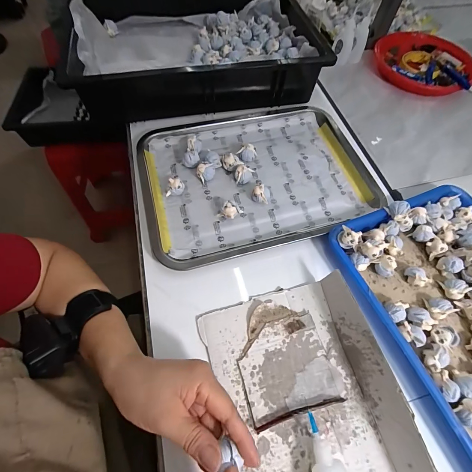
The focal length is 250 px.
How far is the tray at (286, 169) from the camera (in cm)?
41.8
